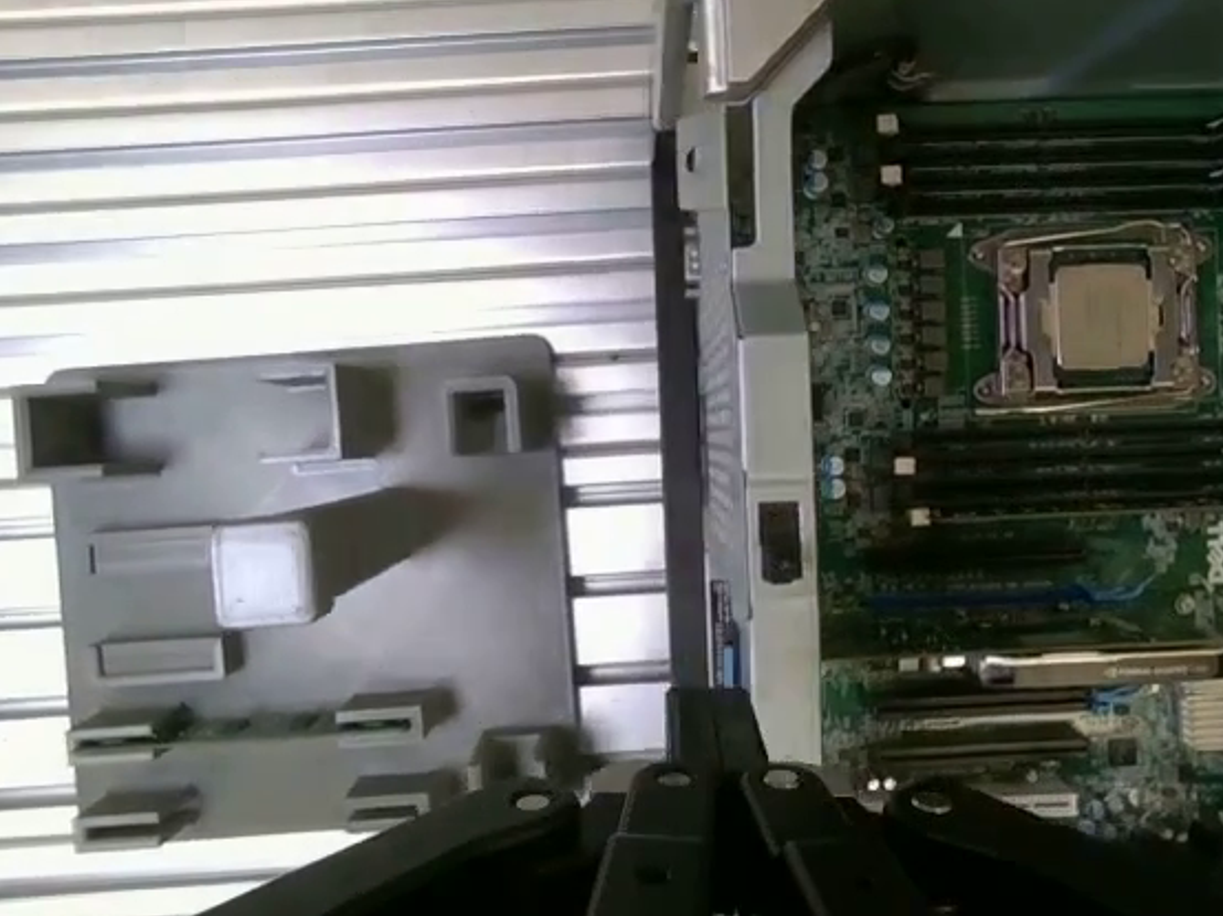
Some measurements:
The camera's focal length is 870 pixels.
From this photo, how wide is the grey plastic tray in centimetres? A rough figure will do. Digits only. 22
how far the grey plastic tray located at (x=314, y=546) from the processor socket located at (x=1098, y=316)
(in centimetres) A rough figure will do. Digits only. 31
